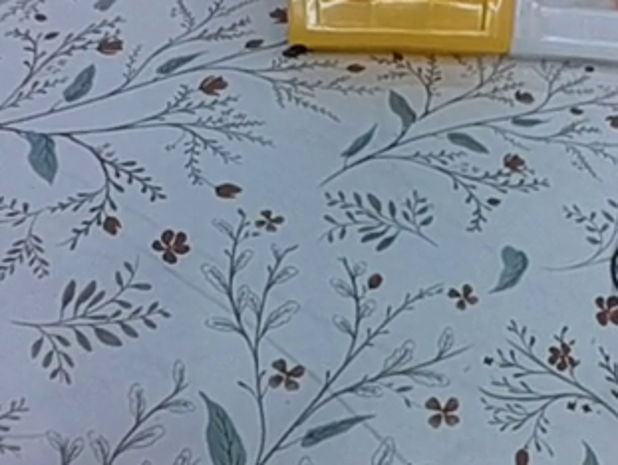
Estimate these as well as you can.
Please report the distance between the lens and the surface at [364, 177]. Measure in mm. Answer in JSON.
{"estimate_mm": 323}

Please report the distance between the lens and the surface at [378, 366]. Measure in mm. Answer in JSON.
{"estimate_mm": 266}

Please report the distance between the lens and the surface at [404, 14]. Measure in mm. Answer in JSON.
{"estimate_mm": 343}

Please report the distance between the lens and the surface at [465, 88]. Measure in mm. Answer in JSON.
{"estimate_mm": 366}

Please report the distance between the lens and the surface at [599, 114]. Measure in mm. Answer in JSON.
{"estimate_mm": 357}

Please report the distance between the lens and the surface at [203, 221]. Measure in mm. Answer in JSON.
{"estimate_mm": 307}

